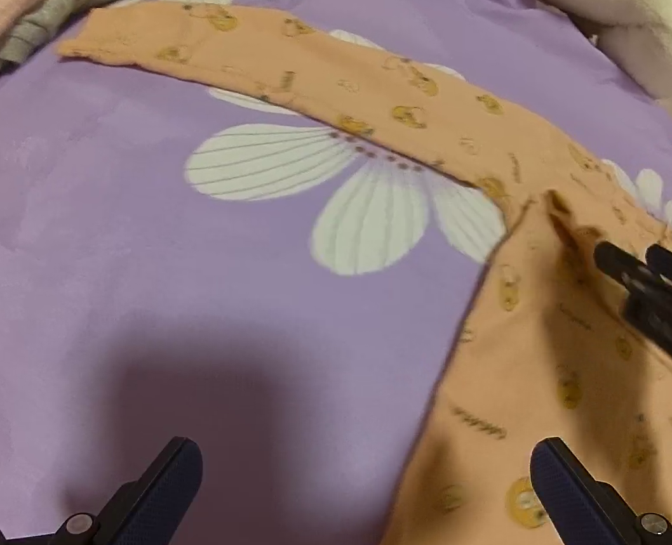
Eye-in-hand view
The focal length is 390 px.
Prompt: Judging from the image, how far is the purple flowered bedspread at (x=53, y=274) from the orange long-sleeved baby shirt at (x=549, y=401)? Use centimeters. Answer in a sentence.
Response: I get 25.5 centimetres.

Prompt: please estimate depth for the orange long-sleeved baby shirt at (x=549, y=401)
Use centimeters. Answer in a sentence.
Response: It's about 18.1 centimetres away.

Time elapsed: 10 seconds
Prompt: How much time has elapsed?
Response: 10 seconds

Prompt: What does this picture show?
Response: An orange long-sleeved garment with a small printed pattern lies on purple fabric decorated with white flowers, with black gripper fingers at the edges of the view.

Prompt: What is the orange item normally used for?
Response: Wearing as clothing

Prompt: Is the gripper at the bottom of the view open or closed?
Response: Open

